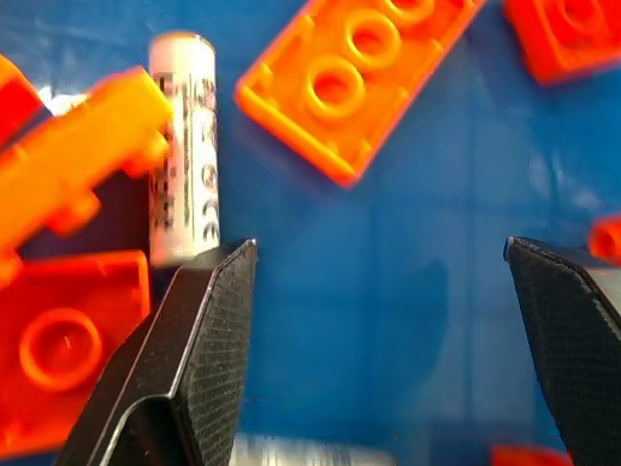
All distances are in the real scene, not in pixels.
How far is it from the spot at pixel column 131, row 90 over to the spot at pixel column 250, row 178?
Around 3.4cm
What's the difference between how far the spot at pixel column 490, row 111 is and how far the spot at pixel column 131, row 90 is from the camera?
Around 4.0cm
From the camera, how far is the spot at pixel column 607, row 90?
Around 12.9cm
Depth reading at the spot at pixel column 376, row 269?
Around 11.1cm
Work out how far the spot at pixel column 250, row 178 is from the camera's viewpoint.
Around 10.8cm
